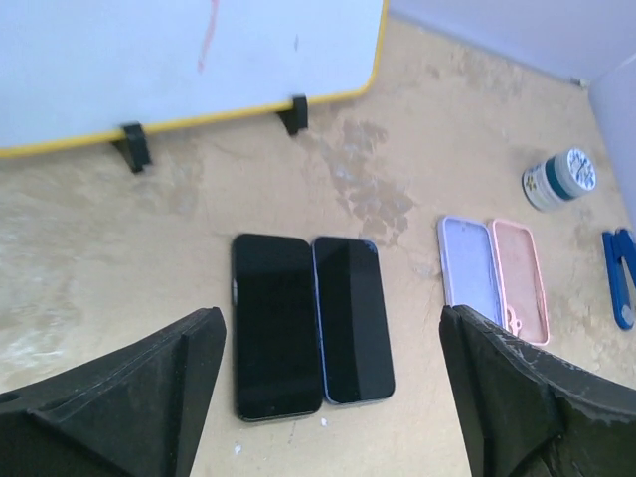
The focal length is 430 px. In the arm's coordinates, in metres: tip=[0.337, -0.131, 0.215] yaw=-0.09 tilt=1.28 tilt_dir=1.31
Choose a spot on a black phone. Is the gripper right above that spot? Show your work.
Black phone: at (275, 332)
Spot straight below the gripper: (206, 371)
Gap right in the picture: about 0.048 m
Gap up in the picture: about 0.032 m
Picture right, in the arm's axes = (cos(yaw), sin(yaw)) = (cos(-0.09), sin(-0.09)) = (0.996, -0.090)
Picture up, in the arm's axes = (-sin(yaw), cos(yaw)) = (0.090, 0.996)
Move = gap right * picture right + gap up * picture up = 0.048 * (0.996, -0.090) + 0.032 * (0.090, 0.996) = (0.051, 0.028) m
Target = tip + move = (0.337, -0.131) + (0.051, 0.028) = (0.388, -0.103) m
Length of the move = sqrt(0.051^2 + 0.028^2) = 0.058 m
Lined up (within 0.02 m)? 0.058 >= 0.02, so no
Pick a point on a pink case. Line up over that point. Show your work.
Pink case: at (519, 272)
Spot straight below the gripper: (206, 371)
Gap right in the picture: about 0.359 m
Gap up in the picture: about 0.140 m
Picture right, in the arm's axes = (cos(yaw), sin(yaw)) = (cos(-0.09), sin(-0.09)) = (0.996, -0.090)
Picture up, in the arm's axes = (-sin(yaw), cos(yaw)) = (0.090, 0.996)
Move = gap right * picture right + gap up * picture up = 0.359 * (0.996, -0.090) + 0.140 * (0.090, 0.996) = (0.370, 0.107) m
Target = tip + move = (0.337, -0.131) + (0.370, 0.107) = (0.707, -0.024) m
Length of the move = sqrt(0.370^2 + 0.107^2) = 0.385 m
Lined up before moving (within 0.02 m)? 0.385 >= 0.02, so no
